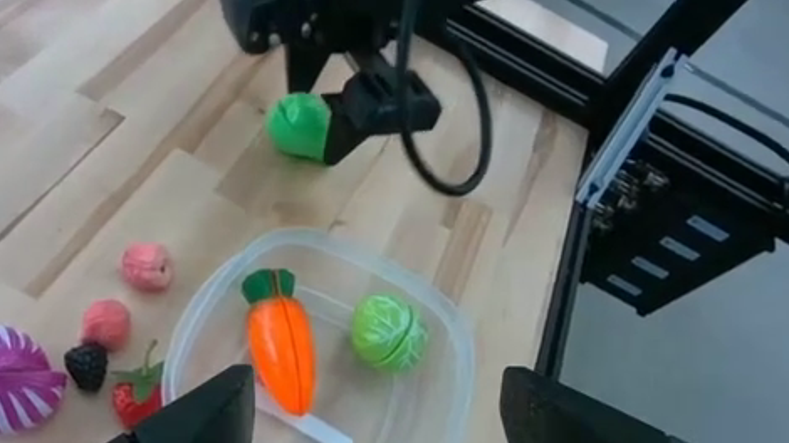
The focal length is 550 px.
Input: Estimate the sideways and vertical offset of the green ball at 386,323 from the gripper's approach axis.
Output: 24 millimeters right / 78 millimeters down.
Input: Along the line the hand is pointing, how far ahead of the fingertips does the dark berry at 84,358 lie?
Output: 176 millimeters.
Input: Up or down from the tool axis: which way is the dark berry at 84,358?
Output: Down.
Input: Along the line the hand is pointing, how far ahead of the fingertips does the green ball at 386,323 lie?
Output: 216 millimeters.
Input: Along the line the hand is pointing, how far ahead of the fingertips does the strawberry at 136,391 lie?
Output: 161 millimeters.
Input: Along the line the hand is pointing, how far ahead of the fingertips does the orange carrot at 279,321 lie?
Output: 201 millimeters.
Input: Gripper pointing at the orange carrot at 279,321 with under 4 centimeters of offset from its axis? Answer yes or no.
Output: No.
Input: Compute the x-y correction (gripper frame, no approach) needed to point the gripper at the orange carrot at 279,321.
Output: 41 millimeters left / 70 millimeters down.
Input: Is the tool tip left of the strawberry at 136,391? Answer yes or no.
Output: No.
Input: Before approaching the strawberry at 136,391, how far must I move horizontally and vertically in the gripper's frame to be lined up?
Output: 115 millimeters left / 95 millimeters down.
